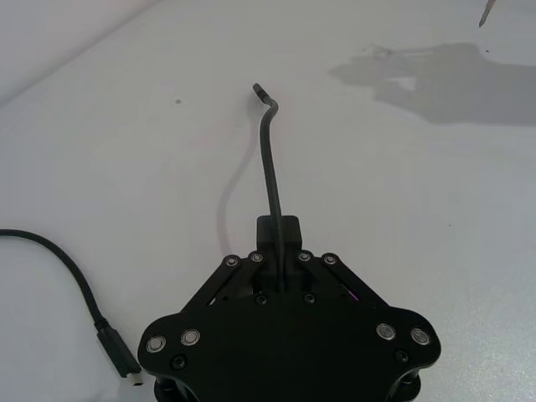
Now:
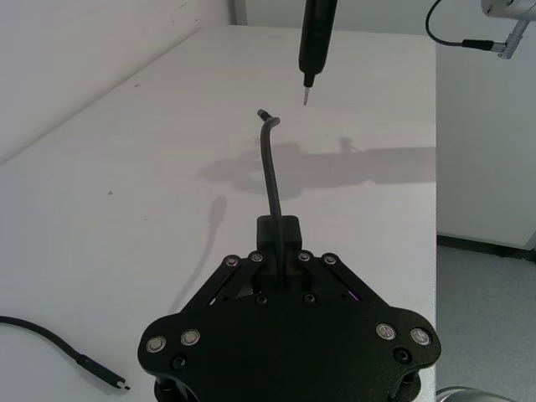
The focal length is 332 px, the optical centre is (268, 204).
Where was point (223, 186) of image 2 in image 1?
[317, 110]
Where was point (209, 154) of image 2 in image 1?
[307, 63]
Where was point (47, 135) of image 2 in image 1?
[129, 23]
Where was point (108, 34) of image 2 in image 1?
out of view
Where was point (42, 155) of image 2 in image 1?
[119, 47]
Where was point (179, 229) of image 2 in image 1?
[250, 162]
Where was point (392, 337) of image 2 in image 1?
on the gripper
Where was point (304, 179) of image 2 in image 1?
[438, 115]
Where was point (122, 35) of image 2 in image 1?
out of view
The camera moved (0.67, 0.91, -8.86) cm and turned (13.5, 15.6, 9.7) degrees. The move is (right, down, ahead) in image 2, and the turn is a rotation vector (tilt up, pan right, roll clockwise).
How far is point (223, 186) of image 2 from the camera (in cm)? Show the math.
Same point in image 1: (317, 110)
Lens distortion: small
Corrected for the turn = (317, 110) rotated by (-13.5, -15.6, -9.7) degrees = (216, 192)
Disparity in x = 216 − 223 = -7 px, too small to triangulate
Depth by eye ≈ 36.2 cm
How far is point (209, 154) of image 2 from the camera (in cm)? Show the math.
Same point in image 1: (307, 63)
Lens distortion: small
Corrected for the turn = (307, 63) rotated by (-13.5, -15.6, -9.7) degrees = (200, 150)
Disparity in x = 200 − 209 = -9 px, too small to triangulate
Depth by eye ≈ 40.8 cm
